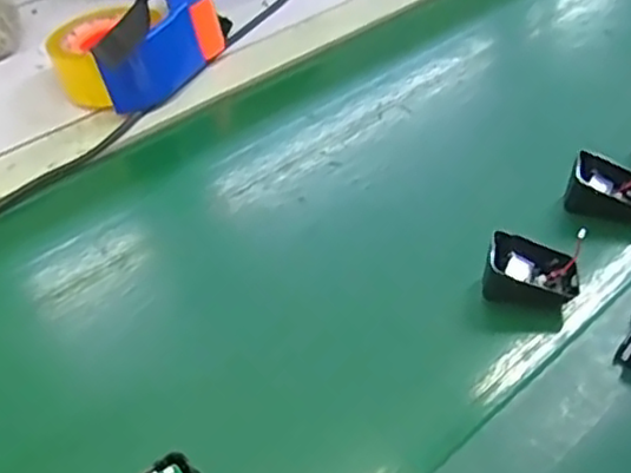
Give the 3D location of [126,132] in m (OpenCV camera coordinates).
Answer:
(-0.168, -0.093, 0.695)

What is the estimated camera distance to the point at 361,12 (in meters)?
0.842

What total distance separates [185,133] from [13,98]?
6.25 inches

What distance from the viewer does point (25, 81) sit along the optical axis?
74.2 cm

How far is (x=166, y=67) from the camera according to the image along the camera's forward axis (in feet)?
2.323

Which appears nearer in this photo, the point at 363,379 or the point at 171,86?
the point at 171,86

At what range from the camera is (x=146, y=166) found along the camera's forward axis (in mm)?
774

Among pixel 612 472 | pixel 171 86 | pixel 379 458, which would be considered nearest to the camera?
pixel 612 472

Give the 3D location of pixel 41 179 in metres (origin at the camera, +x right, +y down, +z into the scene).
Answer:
(-0.227, -0.047, 0.651)

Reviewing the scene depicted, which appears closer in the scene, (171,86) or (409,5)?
(171,86)

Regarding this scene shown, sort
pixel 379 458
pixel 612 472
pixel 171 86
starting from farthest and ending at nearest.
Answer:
pixel 379 458 → pixel 171 86 → pixel 612 472

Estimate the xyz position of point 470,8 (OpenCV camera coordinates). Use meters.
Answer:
(0.194, -0.284, 0.926)

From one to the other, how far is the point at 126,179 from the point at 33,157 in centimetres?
11.8

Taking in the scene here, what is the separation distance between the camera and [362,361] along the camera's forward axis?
929 mm

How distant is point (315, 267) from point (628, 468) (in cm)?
51.1

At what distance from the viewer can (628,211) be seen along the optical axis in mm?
575

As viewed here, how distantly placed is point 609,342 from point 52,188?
47.1 centimetres

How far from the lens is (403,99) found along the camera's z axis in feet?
2.366

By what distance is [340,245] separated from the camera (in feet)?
2.875

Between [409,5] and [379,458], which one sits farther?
[379,458]

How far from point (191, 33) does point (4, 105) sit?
0.183 meters

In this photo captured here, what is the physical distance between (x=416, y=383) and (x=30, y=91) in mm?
544

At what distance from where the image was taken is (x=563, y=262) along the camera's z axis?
0.538 m
